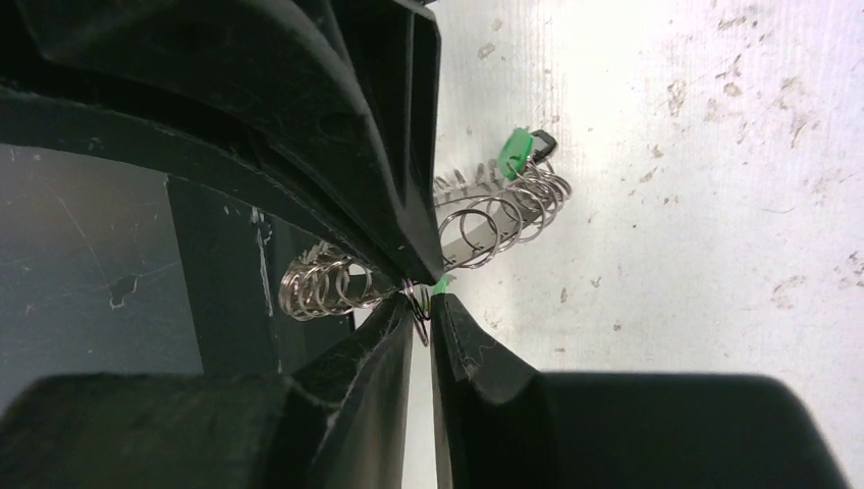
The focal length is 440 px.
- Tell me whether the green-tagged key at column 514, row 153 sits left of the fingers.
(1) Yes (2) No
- 2
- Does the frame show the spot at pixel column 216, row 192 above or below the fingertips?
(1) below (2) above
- 2
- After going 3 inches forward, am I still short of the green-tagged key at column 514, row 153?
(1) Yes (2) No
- 1
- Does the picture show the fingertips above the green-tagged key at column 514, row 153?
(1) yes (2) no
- 2
